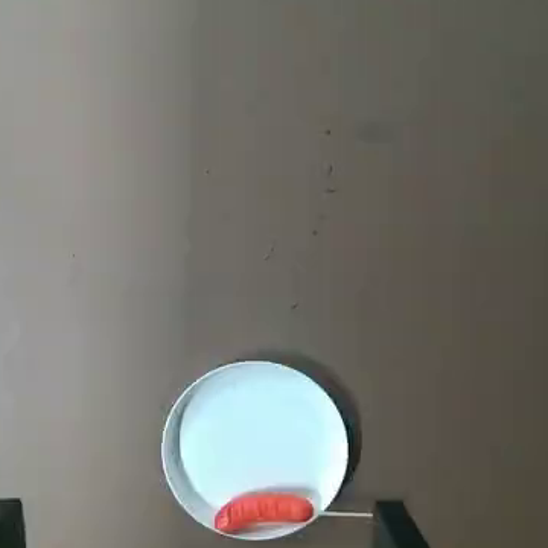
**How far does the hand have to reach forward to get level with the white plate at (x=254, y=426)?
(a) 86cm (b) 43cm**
b

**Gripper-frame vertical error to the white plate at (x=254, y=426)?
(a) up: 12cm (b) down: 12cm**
b

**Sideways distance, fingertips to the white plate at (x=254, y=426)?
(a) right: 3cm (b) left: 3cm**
a

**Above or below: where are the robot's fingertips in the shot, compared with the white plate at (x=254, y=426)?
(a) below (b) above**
a

